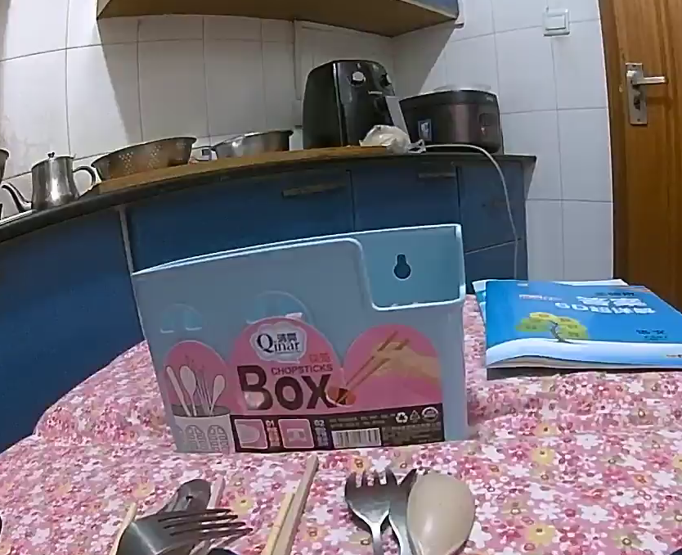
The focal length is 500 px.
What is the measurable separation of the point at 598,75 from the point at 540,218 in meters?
0.515

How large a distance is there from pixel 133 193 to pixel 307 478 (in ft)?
1.952

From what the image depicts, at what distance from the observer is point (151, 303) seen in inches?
11.15

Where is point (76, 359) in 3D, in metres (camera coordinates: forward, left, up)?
(0.647, 0.385, -0.090)

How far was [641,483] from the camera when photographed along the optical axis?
6.97 inches

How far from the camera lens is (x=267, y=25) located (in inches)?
56.12

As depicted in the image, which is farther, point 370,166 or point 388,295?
point 370,166

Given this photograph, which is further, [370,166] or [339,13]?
[339,13]

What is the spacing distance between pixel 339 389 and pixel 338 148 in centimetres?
78.4

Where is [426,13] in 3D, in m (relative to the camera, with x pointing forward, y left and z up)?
(1.525, -0.227, 0.910)

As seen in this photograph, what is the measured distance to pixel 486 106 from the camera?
142.4 centimetres

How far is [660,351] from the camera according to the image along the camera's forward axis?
0.310 m

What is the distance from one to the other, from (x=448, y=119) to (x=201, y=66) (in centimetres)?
72.1

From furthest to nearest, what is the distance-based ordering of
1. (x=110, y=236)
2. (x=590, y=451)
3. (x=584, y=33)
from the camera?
(x=584, y=33)
(x=110, y=236)
(x=590, y=451)

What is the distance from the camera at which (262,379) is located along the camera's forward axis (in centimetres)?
26.3

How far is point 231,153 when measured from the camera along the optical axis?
118.7cm

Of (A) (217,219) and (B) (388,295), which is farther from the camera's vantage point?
(A) (217,219)

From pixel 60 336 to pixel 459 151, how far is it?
109.3cm

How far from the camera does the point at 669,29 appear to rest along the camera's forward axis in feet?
3.405

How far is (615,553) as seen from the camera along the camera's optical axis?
5.47 inches

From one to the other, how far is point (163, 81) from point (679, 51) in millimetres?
1335

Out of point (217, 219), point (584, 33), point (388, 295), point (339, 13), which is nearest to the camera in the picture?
point (388, 295)

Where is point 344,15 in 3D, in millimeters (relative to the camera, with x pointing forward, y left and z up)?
(1498, 35, 866)
